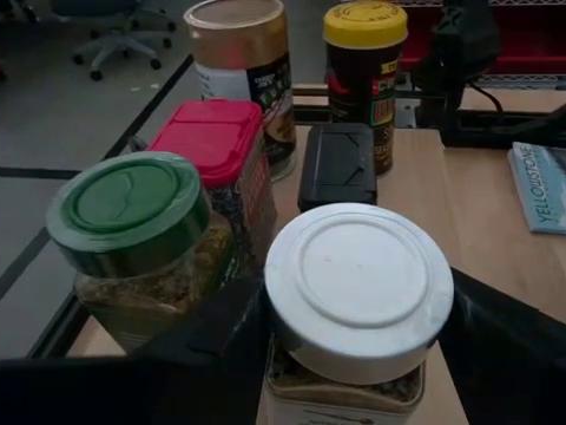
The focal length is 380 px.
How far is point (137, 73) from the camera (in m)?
2.65
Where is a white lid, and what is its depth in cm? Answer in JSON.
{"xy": [360, 278], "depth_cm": 8.8}
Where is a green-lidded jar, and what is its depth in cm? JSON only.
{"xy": [139, 234], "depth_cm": 10.3}
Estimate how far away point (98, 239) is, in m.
0.10
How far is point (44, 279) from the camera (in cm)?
141.7
